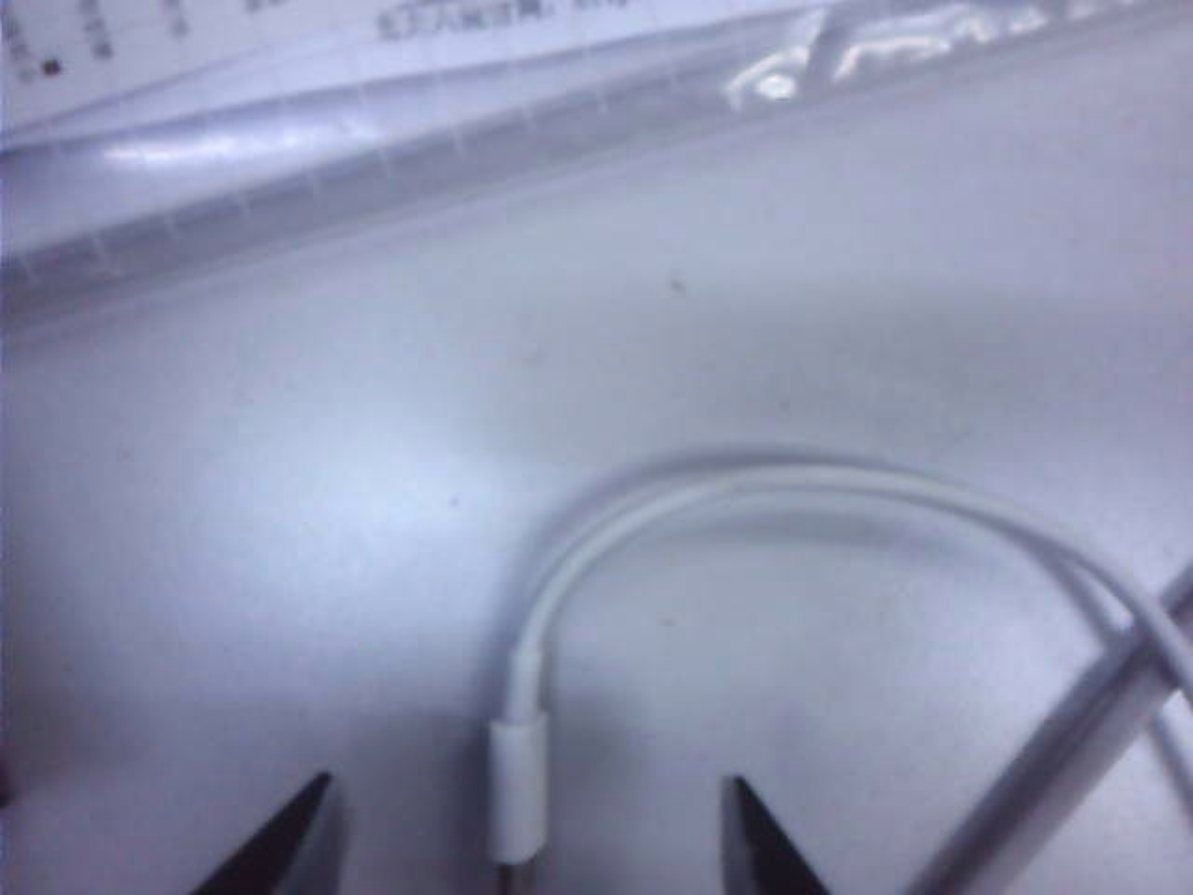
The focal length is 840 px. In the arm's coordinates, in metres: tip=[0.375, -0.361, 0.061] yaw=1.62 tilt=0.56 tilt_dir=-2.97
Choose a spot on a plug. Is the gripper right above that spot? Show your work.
Plug: at (517, 793)
Spot straight below the gripper: (561, 722)
Offset right in the picture ≈ -0.005 m
Offset up in the picture ≈ -0.009 m
Picture right, in the arm's axes = (cos(yaw), sin(yaw)) = (cos(1.62), sin(1.62)) = (-0.049, 0.999)
Picture up, in the arm's axes = (-sin(yaw), cos(yaw)) = (-0.999, -0.049)
Move = offset right × picture right + offset up × picture up = -0.005 × (-0.049, 0.999) + (-0.009) × (-0.999, -0.049) = (0.009, -0.005) m
Target = tip + move = (0.375, -0.361) + (0.009, -0.005) = (0.384, -0.366) m
Distance to move = √(0.009² + (-0.005)²) = 0.010 m
Lined up (within 0.02 m)? 0.010 < 0.02, so yes
